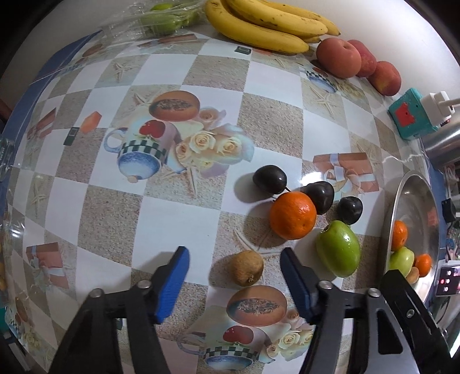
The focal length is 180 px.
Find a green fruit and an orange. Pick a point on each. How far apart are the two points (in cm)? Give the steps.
Green fruit: pixel (337, 244), depth ≈ 11.3 cm
Orange: pixel (293, 212), depth ≈ 11.2 cm
Offset across the image ≈ 4.6 cm
Depth offset = 11.3 - 11.2 = 0.1 cm
Total distance = √(offset across the image² + depth offset²) = √(4.6² + 0.1²) = 4.6 cm
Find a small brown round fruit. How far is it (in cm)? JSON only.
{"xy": [246, 265], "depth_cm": 11.1}
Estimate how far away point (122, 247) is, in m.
0.122
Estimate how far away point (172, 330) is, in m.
0.114
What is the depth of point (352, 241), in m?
0.113
